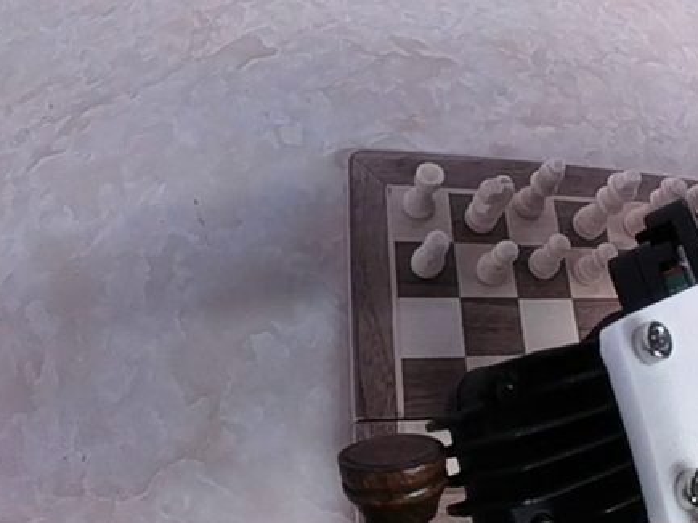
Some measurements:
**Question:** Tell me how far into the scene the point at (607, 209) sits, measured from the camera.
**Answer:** Approx. 0.27 meters.

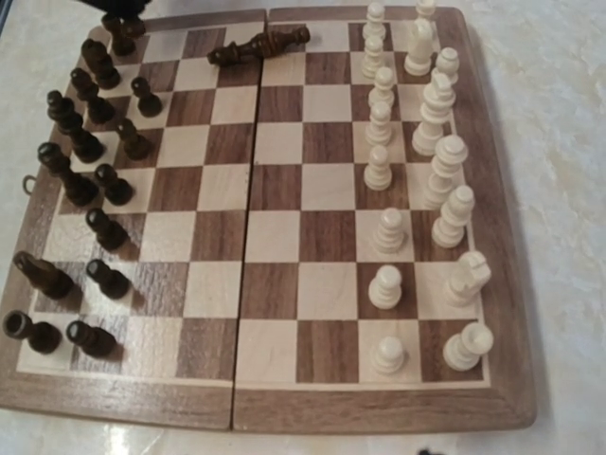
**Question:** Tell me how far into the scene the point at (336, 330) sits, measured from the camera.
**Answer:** Approx. 0.23 meters.

